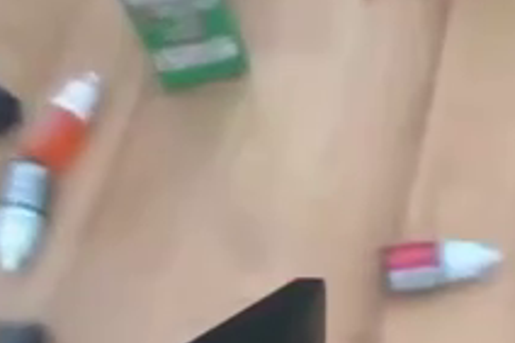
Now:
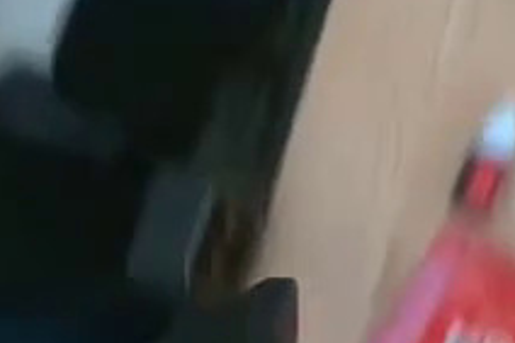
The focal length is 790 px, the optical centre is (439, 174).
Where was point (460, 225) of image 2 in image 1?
out of view
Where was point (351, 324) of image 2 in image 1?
out of view
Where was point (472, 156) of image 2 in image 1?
out of view
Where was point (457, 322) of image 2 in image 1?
out of view
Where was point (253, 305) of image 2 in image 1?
on the gripper
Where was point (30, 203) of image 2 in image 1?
out of view
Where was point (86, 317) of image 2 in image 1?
out of view
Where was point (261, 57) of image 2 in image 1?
out of view
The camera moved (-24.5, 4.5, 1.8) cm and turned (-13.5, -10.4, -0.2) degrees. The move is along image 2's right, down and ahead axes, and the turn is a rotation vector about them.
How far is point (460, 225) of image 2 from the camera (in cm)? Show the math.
Same point in image 1: out of view, so can't triangulate
Depth by eye ≈ 33.0 cm
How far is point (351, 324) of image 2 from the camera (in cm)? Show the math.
Same point in image 1: out of view, so can't triangulate
Depth by eye ≈ 32.5 cm
